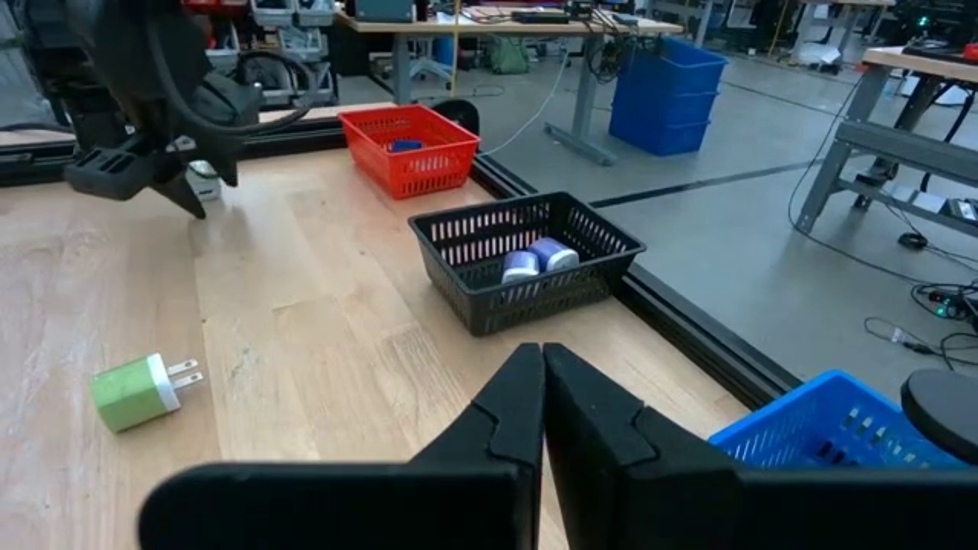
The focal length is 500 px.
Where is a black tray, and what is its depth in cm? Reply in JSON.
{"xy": [466, 236], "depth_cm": 41.8}
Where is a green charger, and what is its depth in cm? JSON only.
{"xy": [133, 390], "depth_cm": 26.4}
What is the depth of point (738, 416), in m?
0.313
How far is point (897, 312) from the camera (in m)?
1.725
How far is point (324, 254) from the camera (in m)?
0.433
